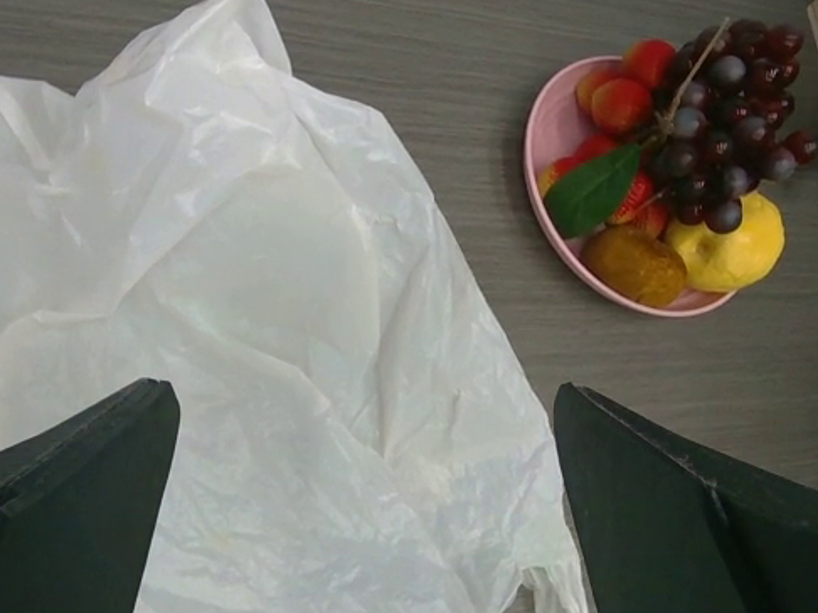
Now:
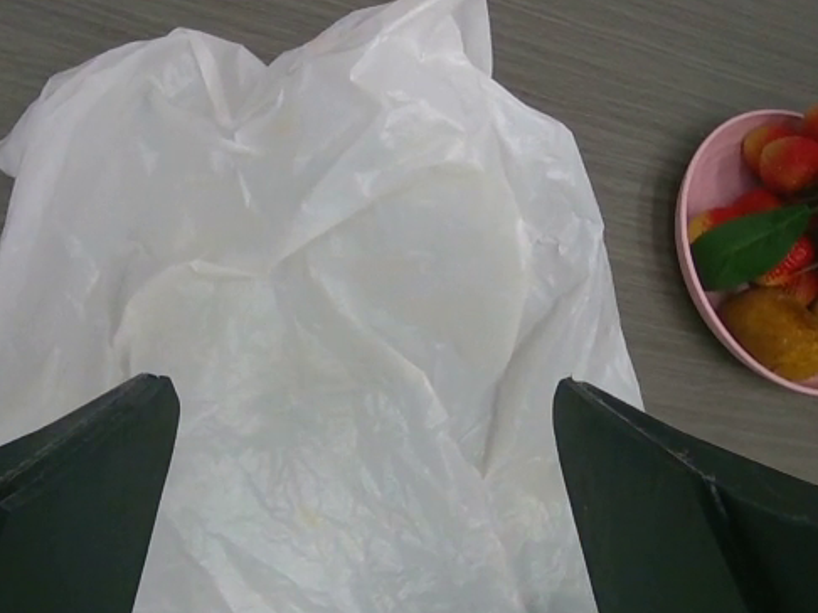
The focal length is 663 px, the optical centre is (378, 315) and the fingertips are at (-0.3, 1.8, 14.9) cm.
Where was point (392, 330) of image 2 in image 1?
[256, 335]
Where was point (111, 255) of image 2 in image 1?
out of view
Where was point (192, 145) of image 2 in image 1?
[8, 195]
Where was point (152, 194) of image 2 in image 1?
out of view
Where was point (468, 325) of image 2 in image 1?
[330, 315]
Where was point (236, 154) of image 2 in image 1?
[54, 196]
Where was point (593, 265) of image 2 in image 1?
[432, 233]
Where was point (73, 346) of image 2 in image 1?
out of view
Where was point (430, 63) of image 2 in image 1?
[225, 72]
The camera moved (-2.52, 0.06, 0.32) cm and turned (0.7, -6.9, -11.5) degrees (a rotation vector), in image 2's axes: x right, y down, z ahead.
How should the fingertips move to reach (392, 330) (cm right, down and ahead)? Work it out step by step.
Same point in image 1: (256, 335)
Lens distortion: small
With the camera's turn undone = (256, 335) rotated by (-0.7, 6.9, 11.5) degrees = (334, 326)
Shift in x = 334 − 392 = -58 px
Pixels from centre = 334 − 378 = -44 px
Depth = (focal length × move right − pixels from centre × move ahead) ÷ shift = (663 × (-2.52) − (-44) × 0.32) ÷ (-58) = (-1670.76 − (-14.08)) ÷ (-58) = -1656.68 ÷ (-58) = 28.6 cm
Right of the camera = (x − centre x) × depth ÷ focal length = (392 − 378) × 28.6 ÷ 663 = 0.6 cm
Down from the camera = (y − centre y) × depth ÷ focal length = (330 − 315) × 28.6 ÷ 663 = 0.6 cm
From the fingertips = (right, down, depth) − fingertips = (0.6, 0.6, 28.6) − (-0.3, 1.8, 14.9) = (0.9, -1.2, 13.7) cm
Between the fingers? no
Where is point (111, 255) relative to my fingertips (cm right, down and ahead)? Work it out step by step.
Same point in image 1: out of view, so can't triangulate
Estimated depth ≈ 26.2 cm
Right of the camera = (x − centre x) × depth ÷ focal length = (111 − 378) × 26.2 ÷ 663 = -10.6 cm
Down from the camera = (y − centre y) × depth ÷ focal length = (255 − 315) × 26.2 ÷ 663 = -2.4 cm
From the fingertips = (right, down, depth) − fingertips = (-10.6, -2.4, 26.2) − (-0.3, 1.8, 14.9) = (-10.3, -4.2, 11.3) cm
Between the fingers? no
